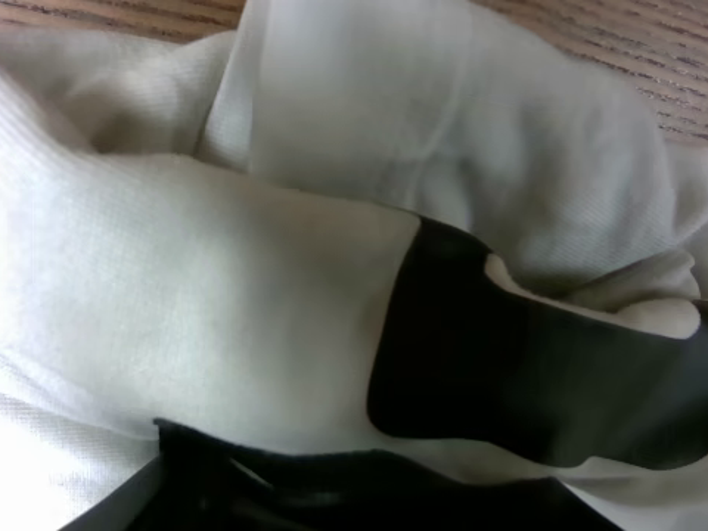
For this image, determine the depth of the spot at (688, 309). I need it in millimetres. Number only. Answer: 73
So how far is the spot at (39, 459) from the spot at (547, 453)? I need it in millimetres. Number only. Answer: 72
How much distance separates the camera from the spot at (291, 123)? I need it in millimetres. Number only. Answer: 57
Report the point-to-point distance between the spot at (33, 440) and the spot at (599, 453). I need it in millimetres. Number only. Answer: 80
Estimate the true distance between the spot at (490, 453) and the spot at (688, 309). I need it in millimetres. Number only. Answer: 39
